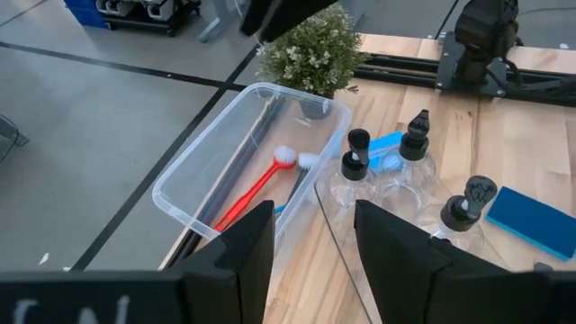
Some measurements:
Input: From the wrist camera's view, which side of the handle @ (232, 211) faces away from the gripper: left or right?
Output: left
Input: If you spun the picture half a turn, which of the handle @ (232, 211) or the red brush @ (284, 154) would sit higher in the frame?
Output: the handle
